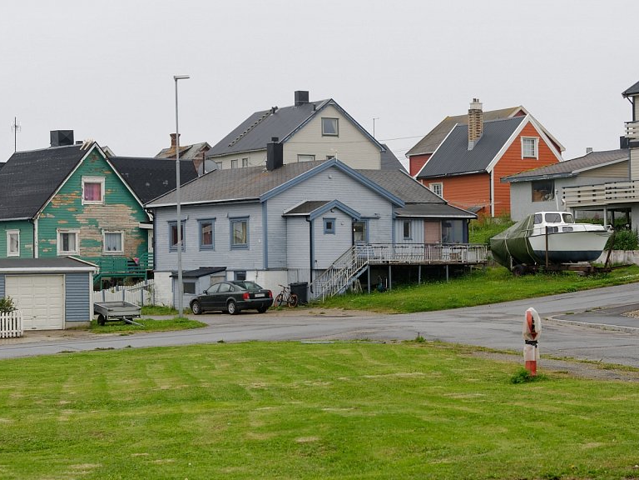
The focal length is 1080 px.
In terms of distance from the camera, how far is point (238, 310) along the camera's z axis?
48151 mm

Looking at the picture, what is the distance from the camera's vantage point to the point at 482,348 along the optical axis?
24964 millimetres

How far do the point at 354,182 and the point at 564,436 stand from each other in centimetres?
4346

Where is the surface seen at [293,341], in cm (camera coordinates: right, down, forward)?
(-73, 281, 3006)

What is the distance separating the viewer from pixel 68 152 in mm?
61131

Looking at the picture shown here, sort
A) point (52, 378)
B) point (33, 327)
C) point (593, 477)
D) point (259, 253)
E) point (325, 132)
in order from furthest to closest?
1. point (325, 132)
2. point (259, 253)
3. point (33, 327)
4. point (52, 378)
5. point (593, 477)

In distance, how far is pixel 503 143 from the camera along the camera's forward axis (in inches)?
2877

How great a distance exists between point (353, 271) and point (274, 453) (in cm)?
4035

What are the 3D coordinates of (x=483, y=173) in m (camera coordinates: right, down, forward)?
(10.98, -4.42, 72.31)

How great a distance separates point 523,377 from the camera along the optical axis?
1758cm

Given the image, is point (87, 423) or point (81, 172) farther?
point (81, 172)

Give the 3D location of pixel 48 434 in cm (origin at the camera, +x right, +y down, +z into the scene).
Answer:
(-343, 246, 1367)

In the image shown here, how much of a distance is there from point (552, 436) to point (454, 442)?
3.74ft

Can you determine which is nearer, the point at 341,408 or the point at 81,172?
the point at 341,408

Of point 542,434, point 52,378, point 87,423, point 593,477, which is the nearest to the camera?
point 593,477

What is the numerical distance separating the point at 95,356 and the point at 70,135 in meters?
41.8

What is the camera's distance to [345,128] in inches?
3082

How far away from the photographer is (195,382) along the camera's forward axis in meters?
19.0

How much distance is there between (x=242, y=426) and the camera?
1362 centimetres

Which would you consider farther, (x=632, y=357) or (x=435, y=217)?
(x=435, y=217)

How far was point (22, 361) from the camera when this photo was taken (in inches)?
1020

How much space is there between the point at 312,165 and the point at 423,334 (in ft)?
84.4

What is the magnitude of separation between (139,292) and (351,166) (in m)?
24.7
